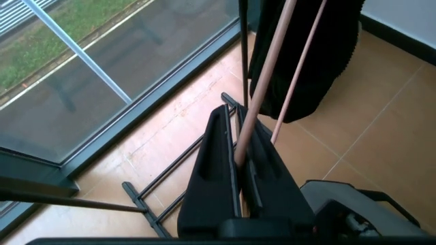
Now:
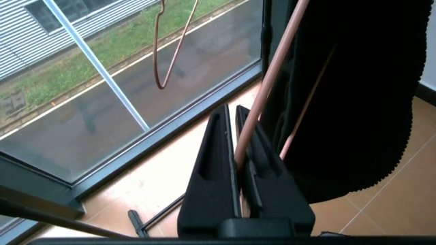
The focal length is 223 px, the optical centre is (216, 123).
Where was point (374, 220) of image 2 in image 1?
[352, 165]
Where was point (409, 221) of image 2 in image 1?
[381, 163]
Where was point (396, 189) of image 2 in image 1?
[371, 136]
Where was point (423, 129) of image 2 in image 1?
[396, 78]
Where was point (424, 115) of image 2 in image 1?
[398, 64]
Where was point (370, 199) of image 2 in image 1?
[348, 147]
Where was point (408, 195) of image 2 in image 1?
[381, 140]
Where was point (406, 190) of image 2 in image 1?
[380, 136]
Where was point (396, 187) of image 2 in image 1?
[371, 134]
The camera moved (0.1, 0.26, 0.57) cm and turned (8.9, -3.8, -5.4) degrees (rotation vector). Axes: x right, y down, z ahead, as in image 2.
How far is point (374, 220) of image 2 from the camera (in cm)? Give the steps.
Match in image 1: (352, 165)
Lens distortion: small
Corrected for the turn = (352, 165) rotated by (-8.9, 3.8, 5.4) degrees = (374, 220)
Shift in x = 374 - 374 = 0 px, too small to triangulate
Depth by eye: about 102.0 cm
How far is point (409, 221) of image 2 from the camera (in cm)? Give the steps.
Match in image 1: (381, 163)
Lens distortion: small
Corrected for the turn = (381, 163) rotated by (-8.9, 3.8, 5.4) degrees = (407, 221)
Shift in x = 407 - 409 = -2 px, too small to triangulate
Depth by eye: about 100.0 cm
